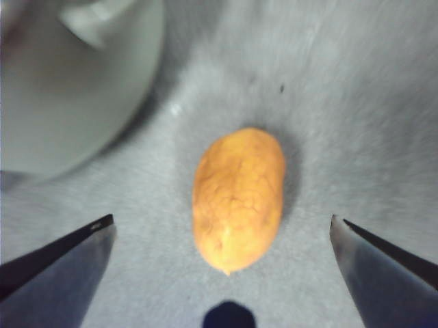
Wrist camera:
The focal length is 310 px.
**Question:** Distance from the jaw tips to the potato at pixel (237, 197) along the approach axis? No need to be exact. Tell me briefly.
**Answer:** 44 mm or so.

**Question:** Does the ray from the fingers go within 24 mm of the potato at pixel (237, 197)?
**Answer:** yes

